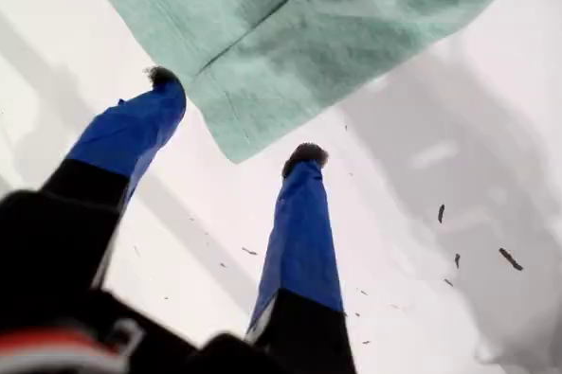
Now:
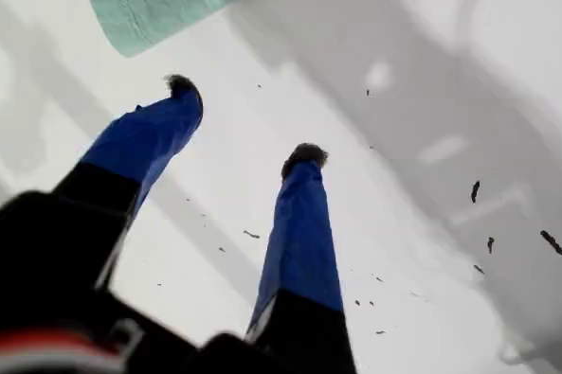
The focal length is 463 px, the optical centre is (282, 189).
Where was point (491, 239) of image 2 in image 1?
[457, 255]
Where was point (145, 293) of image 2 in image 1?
[151, 306]
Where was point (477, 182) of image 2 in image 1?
[442, 205]
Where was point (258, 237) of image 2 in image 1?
[255, 253]
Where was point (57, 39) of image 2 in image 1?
[79, 78]
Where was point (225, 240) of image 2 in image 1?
[225, 256]
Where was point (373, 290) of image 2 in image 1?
[359, 302]
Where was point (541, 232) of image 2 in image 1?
[499, 249]
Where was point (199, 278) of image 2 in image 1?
[201, 292]
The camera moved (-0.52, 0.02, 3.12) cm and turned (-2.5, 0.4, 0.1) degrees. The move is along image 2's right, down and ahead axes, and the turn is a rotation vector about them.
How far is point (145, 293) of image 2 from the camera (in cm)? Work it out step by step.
In image 1: (151, 306)
Lens distortion: small
With the camera's turn undone = (151, 306) rotated by (2.5, -0.4, -0.1) degrees = (149, 285)
Parallax in y = 285 − 293 = -8 px, too small to triangulate
Estimated depth ≈ 37.4 cm
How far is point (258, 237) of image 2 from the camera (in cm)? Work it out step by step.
In image 1: (255, 253)
Lens distortion: small
With the camera's turn undone = (255, 253) rotated by (2.5, -0.4, -0.1) degrees = (252, 233)
Parallax in x = 252 − 258 = -6 px, too small to triangulate
Estimated depth ≈ 28.9 cm
